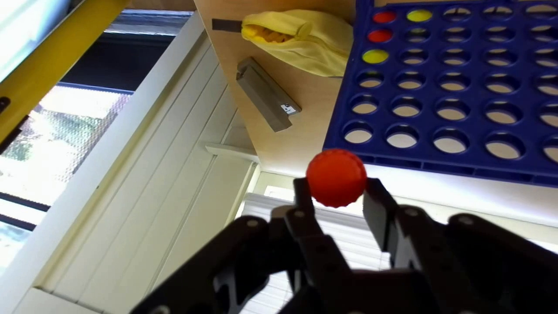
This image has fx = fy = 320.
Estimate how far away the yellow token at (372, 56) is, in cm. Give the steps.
Real size ~ 2.5 cm
Opposite edges: (362, 56), (388, 56)
Apparent size = 388 - 362 = 26 px
Depth = focal length * real size / apparent size = 320 * 2.5 / 26 = 30.8 cm
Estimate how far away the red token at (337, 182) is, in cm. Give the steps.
Real size ~ 3.0 cm
Opposite edges: (329, 149), (344, 206)
Apparent size = sqrt((344 - 329)**2 + (206 - 149)**2) = 59 px
Depth = focal length * real size / apparent size = 320 * 3.0 / 59 = 16.3 cm
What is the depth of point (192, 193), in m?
0.889
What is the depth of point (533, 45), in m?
0.283
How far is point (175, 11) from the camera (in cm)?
175.3
